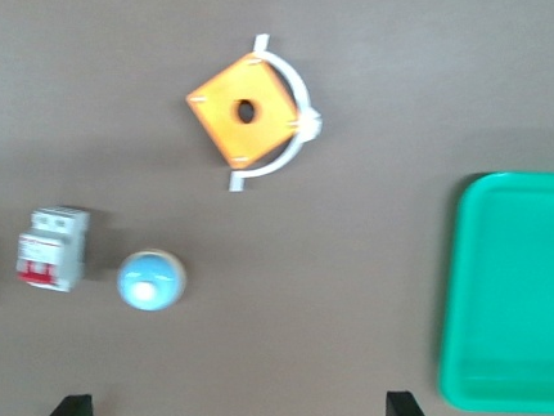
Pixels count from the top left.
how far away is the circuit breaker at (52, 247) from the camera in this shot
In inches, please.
I'd say 18.7 in.
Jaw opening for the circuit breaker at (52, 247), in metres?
0.066 m, roughly.
